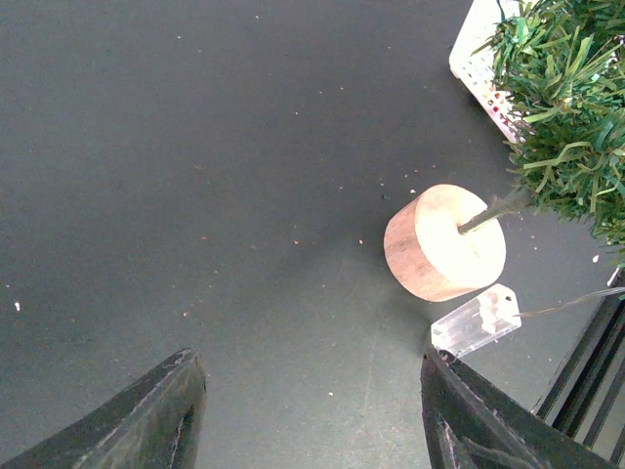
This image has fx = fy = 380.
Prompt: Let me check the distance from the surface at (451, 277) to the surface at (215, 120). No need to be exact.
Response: Roughly 9 in.

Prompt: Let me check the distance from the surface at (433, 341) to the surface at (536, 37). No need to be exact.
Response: Roughly 10 in.

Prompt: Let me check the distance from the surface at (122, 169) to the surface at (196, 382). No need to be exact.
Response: Roughly 10 in.

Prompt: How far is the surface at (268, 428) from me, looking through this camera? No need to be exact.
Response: Roughly 10 in.

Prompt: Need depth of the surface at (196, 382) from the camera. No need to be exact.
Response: Roughly 4 in.

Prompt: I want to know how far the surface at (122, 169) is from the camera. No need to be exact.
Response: Roughly 11 in.

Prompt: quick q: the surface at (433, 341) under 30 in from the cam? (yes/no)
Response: Yes.

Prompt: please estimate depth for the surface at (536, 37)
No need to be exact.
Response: Roughly 6 in.

